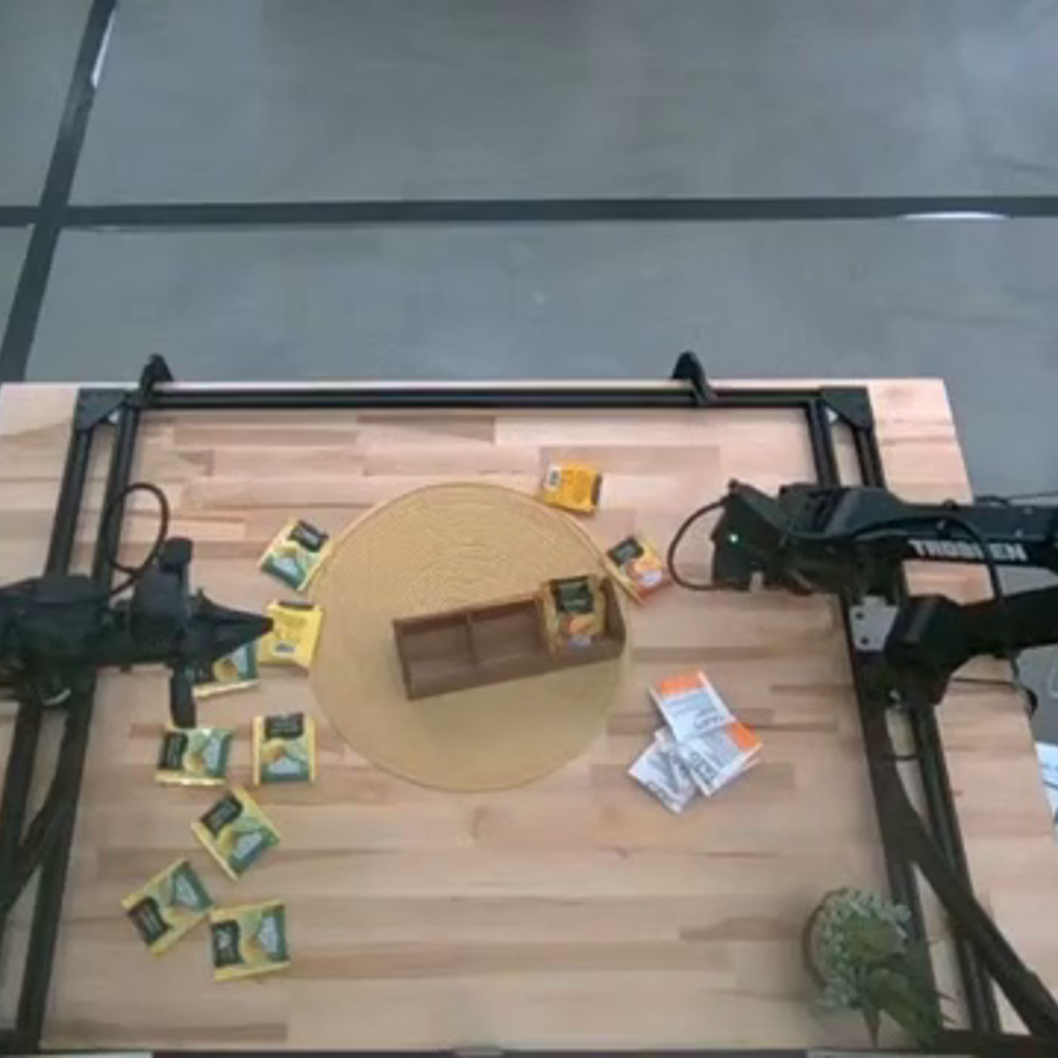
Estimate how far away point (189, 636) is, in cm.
88.8
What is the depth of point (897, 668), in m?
0.920
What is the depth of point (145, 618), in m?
0.829
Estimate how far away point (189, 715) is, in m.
0.851
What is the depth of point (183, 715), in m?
0.849
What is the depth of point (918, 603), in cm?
91.8
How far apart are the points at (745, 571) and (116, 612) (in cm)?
64.8
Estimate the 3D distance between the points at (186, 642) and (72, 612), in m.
0.120
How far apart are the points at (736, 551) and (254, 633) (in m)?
0.518
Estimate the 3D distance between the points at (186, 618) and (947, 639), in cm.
72.3
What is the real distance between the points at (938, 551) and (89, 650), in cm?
75.1
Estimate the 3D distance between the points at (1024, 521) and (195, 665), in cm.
72.9
